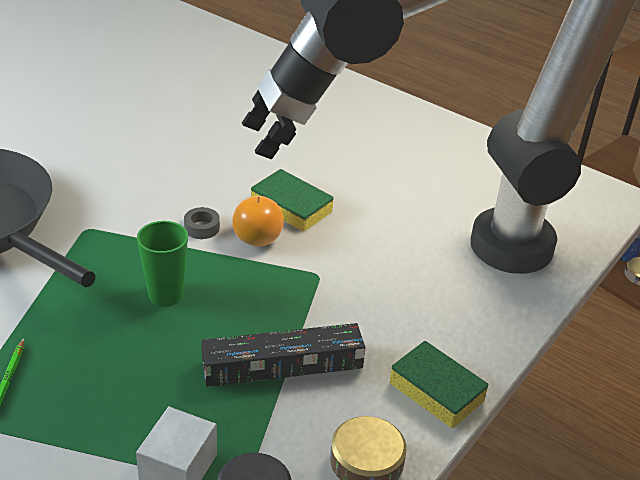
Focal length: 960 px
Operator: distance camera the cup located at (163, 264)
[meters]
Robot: Approx. 1.23 metres
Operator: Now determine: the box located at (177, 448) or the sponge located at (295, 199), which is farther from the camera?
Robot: The sponge
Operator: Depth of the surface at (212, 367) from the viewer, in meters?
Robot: Approx. 1.16 metres
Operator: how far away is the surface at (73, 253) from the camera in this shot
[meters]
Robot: Approx. 1.36 metres
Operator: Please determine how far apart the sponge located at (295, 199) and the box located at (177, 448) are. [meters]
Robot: Approx. 0.51 metres
